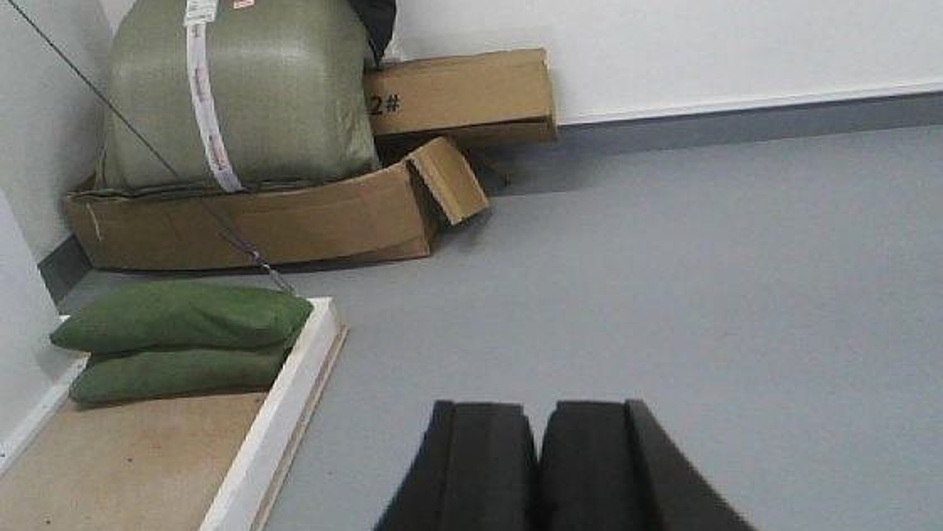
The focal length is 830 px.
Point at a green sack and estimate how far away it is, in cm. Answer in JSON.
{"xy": [170, 311], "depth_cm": 160.6}
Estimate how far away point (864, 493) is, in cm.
127.4
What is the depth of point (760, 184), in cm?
222.9
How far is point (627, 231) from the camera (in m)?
2.09
